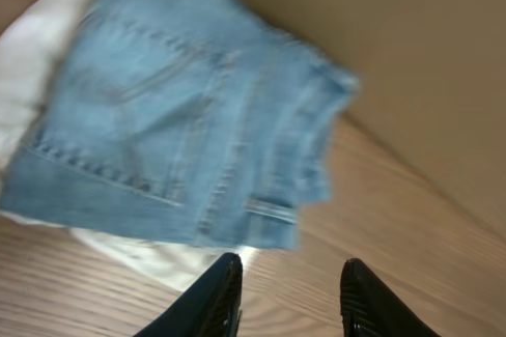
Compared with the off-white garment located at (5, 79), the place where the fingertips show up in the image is lower.
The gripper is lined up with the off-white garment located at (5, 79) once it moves 20.3 cm left and 1.4 cm up.
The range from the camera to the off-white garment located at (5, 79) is 23.6 cm.
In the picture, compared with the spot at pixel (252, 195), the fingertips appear lower.
